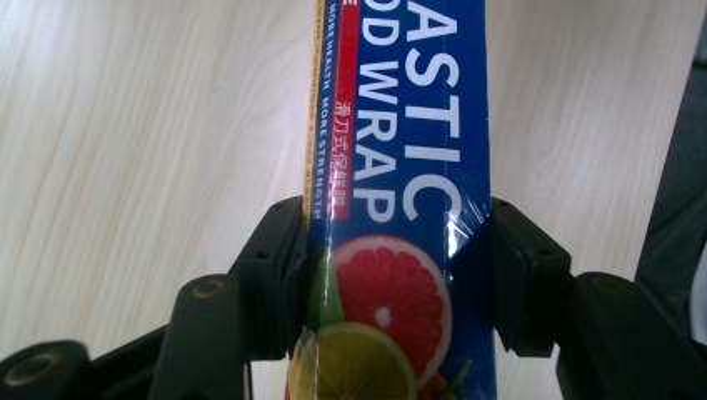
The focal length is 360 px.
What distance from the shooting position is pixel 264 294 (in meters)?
0.070

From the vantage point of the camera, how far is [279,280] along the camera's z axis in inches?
2.78

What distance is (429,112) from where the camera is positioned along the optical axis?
8.8 centimetres

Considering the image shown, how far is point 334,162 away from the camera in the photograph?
3.29 inches

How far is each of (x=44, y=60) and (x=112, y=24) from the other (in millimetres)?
48

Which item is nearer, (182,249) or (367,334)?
(367,334)

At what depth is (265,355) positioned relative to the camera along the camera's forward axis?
7.4 cm

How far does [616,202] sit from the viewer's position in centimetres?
22.6

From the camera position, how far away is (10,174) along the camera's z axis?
22.1 cm

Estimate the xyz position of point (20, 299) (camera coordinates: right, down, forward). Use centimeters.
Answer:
(-20.3, 6.0, 21.9)

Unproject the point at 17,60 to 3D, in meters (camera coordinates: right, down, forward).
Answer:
(-0.208, -0.086, 0.223)

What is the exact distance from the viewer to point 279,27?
0.226 m

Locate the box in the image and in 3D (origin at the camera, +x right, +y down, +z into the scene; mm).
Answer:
(401, 150), at (11, -12, 85)

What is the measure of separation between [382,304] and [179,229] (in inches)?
7.29

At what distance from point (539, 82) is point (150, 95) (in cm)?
24.4

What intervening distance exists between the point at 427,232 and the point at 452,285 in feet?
0.042

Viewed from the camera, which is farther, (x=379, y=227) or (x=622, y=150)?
(x=622, y=150)
